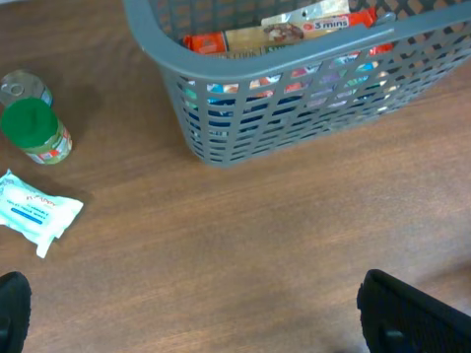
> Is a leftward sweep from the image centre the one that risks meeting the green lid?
yes
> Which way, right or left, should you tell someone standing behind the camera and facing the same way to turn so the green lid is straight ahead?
left
